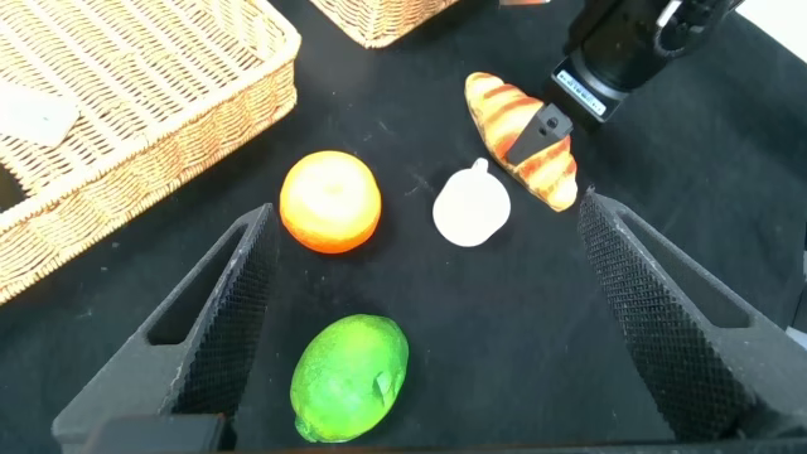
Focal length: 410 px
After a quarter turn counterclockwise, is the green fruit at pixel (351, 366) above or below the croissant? Below.
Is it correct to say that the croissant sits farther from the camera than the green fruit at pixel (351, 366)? Yes.
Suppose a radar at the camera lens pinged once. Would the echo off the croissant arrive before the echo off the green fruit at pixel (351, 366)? No.
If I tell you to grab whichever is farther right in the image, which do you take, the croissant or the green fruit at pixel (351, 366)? The croissant.
